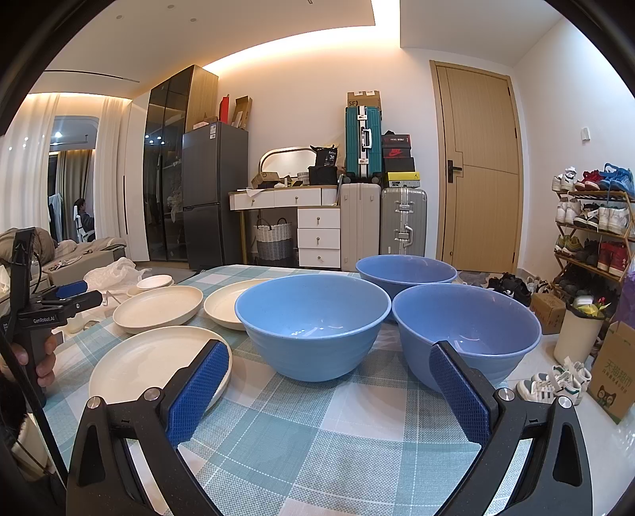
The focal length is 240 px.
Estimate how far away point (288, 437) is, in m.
0.193
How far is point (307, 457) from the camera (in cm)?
17.1
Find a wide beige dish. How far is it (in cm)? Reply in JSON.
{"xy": [173, 305], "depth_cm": 46.6}
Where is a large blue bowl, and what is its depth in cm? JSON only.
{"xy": [312, 326], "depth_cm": 36.7}
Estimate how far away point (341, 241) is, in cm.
214.5
